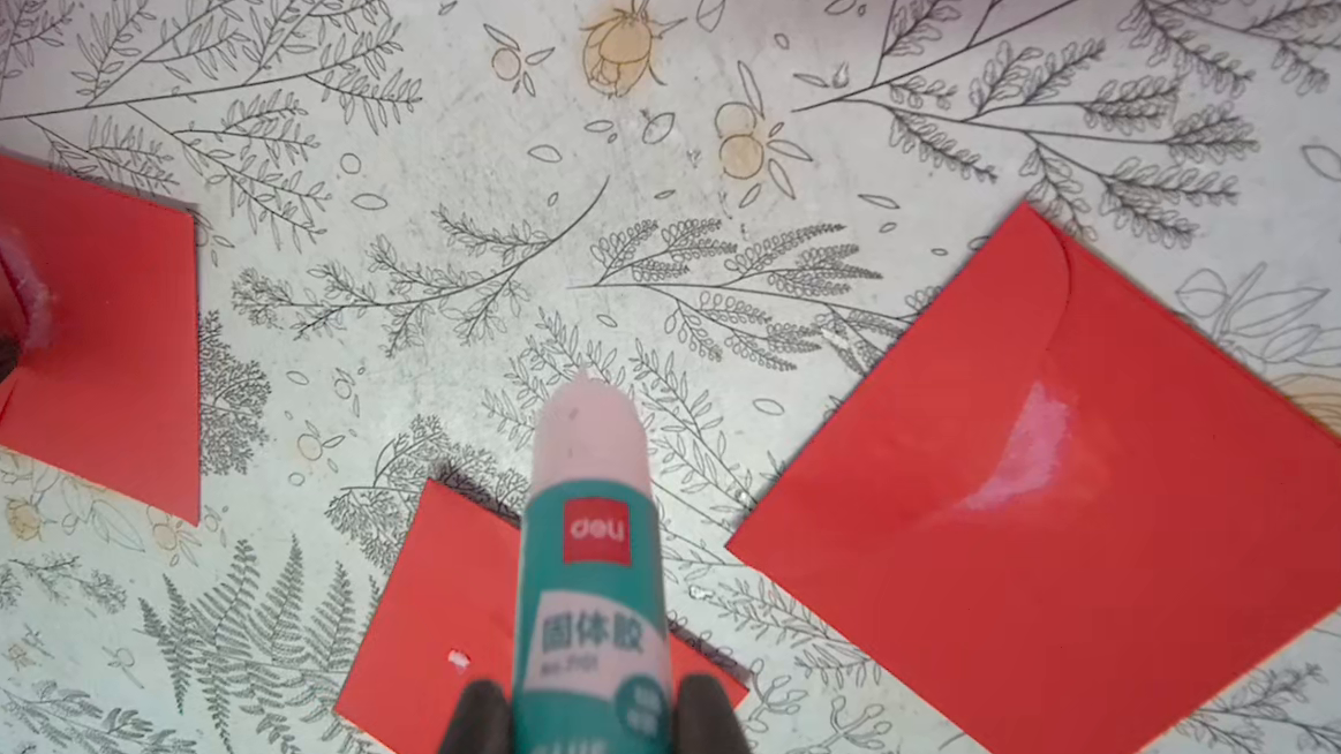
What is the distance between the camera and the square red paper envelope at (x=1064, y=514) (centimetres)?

18.9 cm

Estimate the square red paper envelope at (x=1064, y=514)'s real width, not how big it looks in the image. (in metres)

0.110 m

